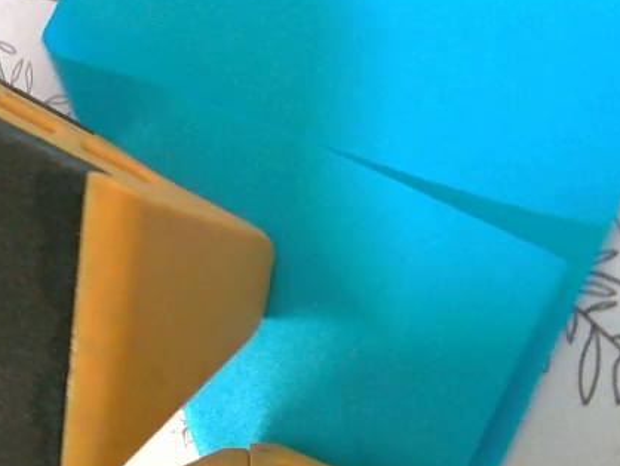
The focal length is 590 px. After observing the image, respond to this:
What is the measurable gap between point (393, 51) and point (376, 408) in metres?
0.05

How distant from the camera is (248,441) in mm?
94

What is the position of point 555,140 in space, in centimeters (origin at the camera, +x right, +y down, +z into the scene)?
(2.8, -1.0, 7.0)

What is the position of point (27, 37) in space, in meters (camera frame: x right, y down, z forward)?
(-0.057, -0.039, 0.114)

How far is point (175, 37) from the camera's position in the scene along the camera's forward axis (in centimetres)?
9.4

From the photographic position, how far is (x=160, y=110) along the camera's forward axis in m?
0.10

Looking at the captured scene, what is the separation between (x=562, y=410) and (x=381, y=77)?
0.05 m

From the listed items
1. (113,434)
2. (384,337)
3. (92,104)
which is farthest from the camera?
(92,104)

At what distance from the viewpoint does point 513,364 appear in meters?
0.07

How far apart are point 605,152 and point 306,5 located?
4.3cm

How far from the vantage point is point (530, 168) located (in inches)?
2.81

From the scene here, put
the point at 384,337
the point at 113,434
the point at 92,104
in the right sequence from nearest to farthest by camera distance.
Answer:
the point at 113,434 → the point at 384,337 → the point at 92,104

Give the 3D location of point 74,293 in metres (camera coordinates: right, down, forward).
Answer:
(-0.022, 0.006, 0.053)

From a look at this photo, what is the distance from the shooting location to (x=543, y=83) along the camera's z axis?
0.231ft

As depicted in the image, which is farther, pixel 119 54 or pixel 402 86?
pixel 119 54

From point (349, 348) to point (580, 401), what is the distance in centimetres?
2.9

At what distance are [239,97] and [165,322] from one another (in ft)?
0.13

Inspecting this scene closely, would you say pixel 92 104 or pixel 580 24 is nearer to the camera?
pixel 580 24

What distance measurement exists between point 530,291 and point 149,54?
0.228ft

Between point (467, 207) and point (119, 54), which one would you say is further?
point (119, 54)

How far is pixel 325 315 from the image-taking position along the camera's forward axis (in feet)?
0.28

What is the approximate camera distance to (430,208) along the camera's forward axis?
7.7cm

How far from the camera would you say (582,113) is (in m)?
0.07
